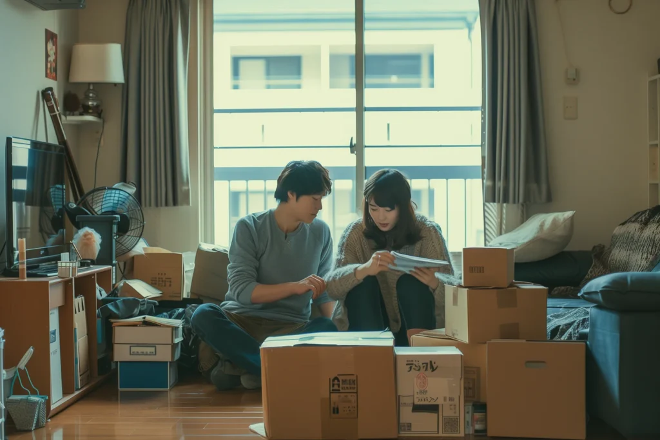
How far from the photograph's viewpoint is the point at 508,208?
12.7 ft

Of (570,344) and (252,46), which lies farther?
(252,46)

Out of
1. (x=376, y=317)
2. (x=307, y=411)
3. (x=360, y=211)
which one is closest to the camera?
(x=307, y=411)

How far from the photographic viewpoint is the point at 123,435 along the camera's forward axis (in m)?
2.25

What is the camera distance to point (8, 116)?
123 inches

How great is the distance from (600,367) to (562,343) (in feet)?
0.51

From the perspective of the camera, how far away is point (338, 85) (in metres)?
4.01

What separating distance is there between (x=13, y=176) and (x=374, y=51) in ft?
7.19

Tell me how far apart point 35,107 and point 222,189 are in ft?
3.94

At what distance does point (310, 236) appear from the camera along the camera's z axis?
2959 millimetres

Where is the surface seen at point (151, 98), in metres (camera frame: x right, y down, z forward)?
(-1.03, -0.71, 3.84)

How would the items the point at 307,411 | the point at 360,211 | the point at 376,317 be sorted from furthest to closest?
the point at 360,211 > the point at 376,317 > the point at 307,411

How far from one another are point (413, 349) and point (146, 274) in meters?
1.78

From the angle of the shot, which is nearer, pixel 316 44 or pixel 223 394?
pixel 223 394

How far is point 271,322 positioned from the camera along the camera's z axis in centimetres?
291

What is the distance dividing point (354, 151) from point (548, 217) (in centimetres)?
118

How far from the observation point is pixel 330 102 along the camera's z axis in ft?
13.2

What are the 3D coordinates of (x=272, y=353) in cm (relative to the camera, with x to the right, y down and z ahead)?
(-18, 42, 208)

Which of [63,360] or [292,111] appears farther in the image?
[292,111]

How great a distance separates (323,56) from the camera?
4008 mm

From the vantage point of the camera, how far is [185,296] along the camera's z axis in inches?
142

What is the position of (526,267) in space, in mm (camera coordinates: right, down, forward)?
(1010, 242, 3406)

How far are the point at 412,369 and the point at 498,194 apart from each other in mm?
1902
